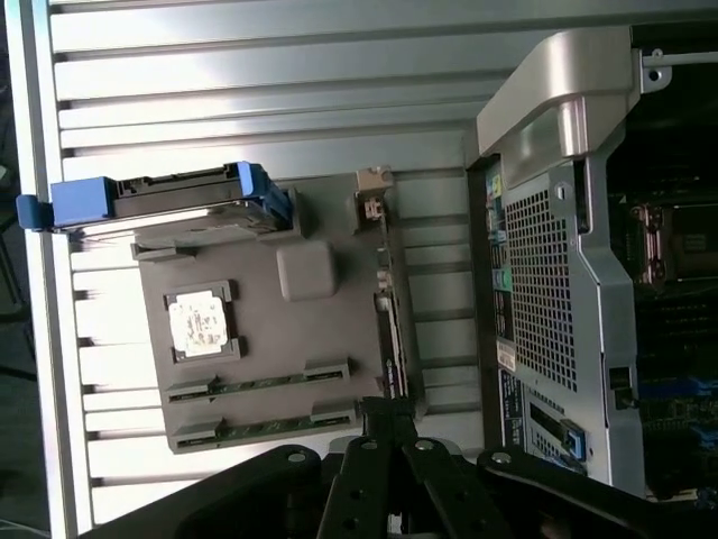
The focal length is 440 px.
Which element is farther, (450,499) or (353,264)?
(353,264)

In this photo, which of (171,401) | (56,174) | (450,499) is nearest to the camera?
(450,499)

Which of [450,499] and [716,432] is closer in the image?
[450,499]

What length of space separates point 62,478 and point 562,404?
400 millimetres

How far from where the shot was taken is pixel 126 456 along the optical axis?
1.218 feet

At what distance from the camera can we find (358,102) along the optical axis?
14.54 inches

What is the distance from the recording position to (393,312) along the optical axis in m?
0.29

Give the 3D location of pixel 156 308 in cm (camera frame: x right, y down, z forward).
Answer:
(-16.6, 2.7, 36.2)

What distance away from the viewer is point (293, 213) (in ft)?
1.06

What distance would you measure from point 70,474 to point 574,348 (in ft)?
1.34

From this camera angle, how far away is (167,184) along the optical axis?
0.21 m

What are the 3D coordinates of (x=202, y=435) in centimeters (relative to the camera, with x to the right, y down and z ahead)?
(-12.0, 12.4, 34.1)

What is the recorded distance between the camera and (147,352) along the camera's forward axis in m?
0.37

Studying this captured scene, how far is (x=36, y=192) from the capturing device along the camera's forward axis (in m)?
0.37

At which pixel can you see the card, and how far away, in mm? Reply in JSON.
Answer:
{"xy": [389, 326], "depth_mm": 291}

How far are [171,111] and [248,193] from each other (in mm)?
218

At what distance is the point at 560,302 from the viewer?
0.24 metres

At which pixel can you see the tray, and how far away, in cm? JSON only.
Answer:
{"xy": [315, 338], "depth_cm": 36.2}

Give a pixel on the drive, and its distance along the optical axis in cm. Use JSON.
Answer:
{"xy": [169, 197], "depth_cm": 21.4}

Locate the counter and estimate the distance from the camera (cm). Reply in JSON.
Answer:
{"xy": [259, 91], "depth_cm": 36.8}

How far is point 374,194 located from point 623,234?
0.22 meters
